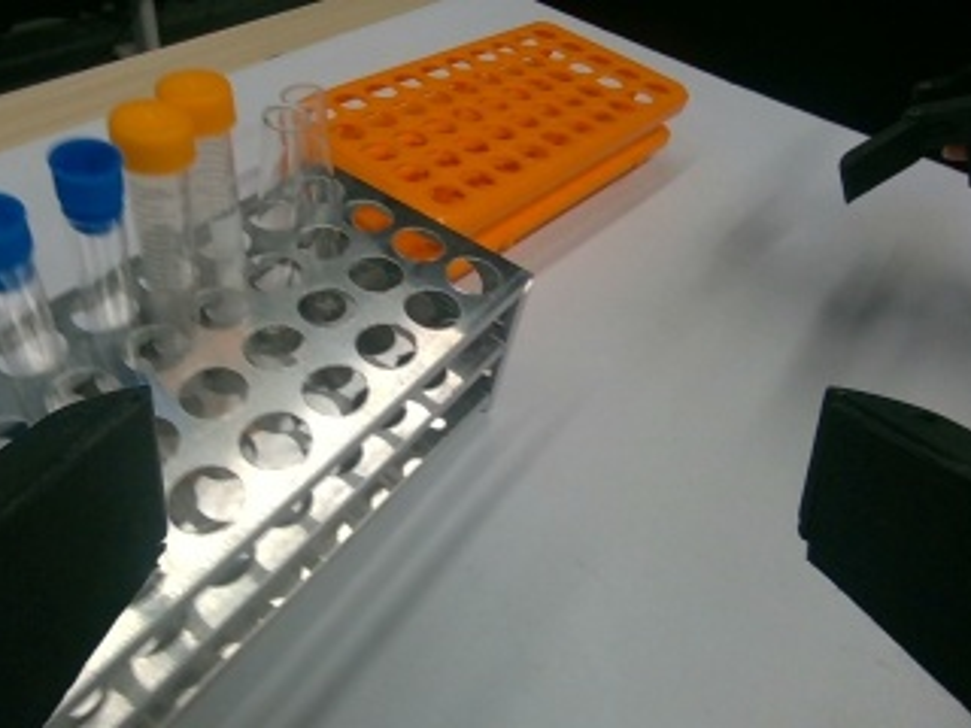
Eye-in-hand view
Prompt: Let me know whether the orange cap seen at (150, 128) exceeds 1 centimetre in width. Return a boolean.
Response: True

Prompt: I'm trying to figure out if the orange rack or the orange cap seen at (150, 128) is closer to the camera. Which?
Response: The orange cap.

